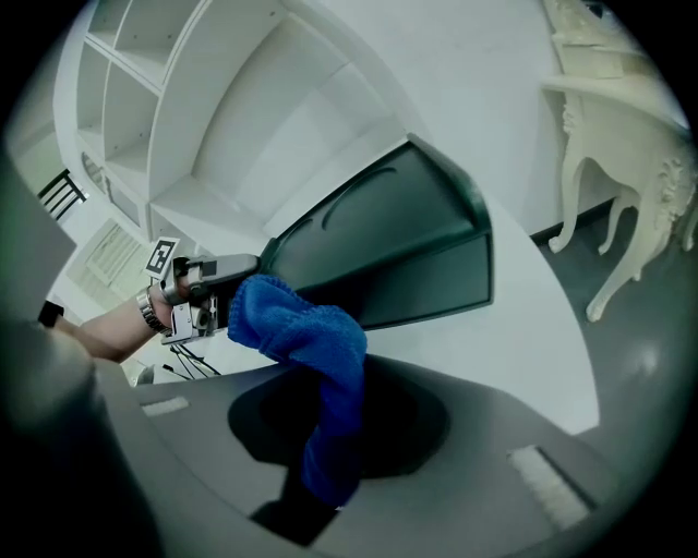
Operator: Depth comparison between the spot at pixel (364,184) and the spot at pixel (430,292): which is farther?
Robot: spot at pixel (364,184)
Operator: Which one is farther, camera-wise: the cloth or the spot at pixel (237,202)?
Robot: spot at pixel (237,202)
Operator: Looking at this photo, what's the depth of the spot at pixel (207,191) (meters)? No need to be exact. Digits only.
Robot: 0.54
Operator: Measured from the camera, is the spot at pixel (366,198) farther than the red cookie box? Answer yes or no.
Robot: Not found
